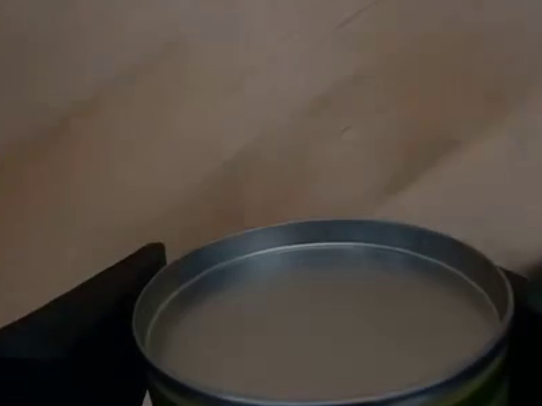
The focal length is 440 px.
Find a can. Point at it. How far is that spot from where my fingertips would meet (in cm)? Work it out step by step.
Where the fingertips would meet: at (310, 270), depth ≈ 11.0 cm
Can: at (322, 325), depth ≈ 7.9 cm
Ahead = object depth − fingertip depth = 7.9 − 11.0 = -3.1 cm
Right of the fingertips ≈ 0.0 cm
Down from the fingertips ≈ 0.5 cm
Total distance = √(ahead² + right² + down²) = √((-3.1)² + 0.0² + 0.5²) = 3.1 cm
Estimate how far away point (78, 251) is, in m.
0.162
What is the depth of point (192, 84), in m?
0.162
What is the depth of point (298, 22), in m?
0.166
